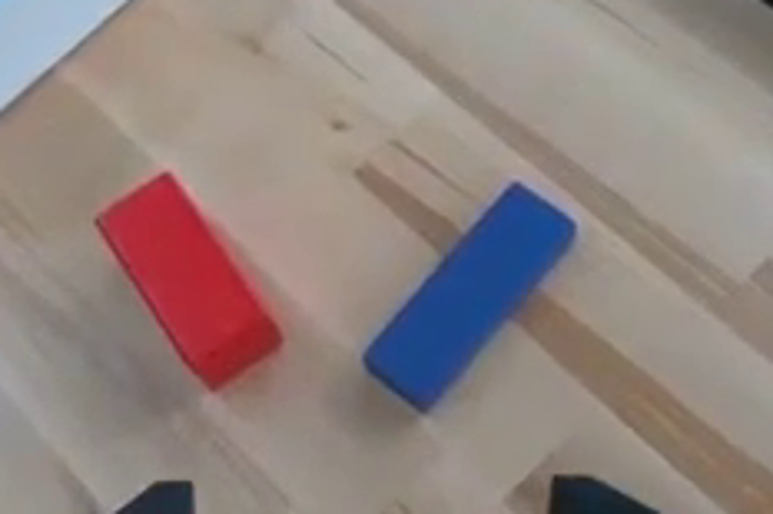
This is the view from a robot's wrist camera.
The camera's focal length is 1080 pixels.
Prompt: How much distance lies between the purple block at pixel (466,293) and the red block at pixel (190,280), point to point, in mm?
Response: Looks like 85 mm.

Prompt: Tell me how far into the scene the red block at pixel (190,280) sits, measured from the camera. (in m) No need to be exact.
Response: About 0.33 m.

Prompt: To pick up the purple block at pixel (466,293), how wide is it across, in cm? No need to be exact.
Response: About 3 cm across.

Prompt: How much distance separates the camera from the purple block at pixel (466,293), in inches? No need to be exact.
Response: Looks like 13 in.

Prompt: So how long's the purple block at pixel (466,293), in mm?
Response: 79 mm or so.

